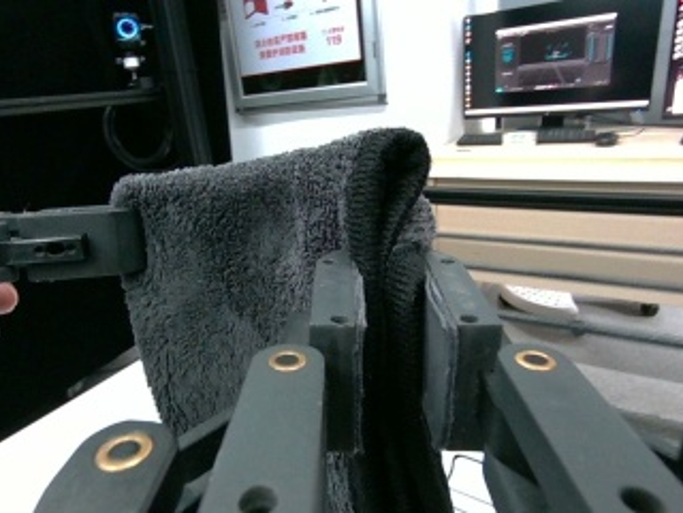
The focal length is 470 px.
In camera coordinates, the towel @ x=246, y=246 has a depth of 15.5 centimetres.
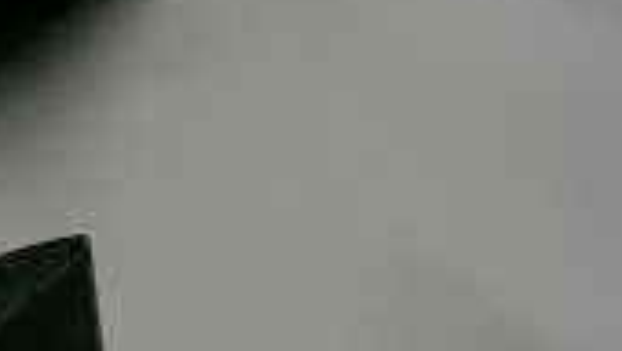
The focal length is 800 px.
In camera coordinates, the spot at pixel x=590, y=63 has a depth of 19.2 centimetres.
